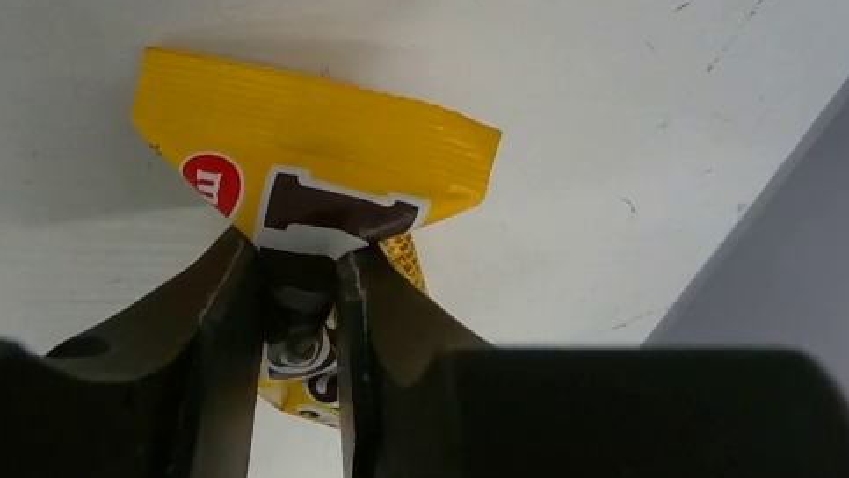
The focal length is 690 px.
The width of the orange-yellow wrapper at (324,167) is 1.2 in.
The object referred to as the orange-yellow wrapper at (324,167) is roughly 2.3 in long.
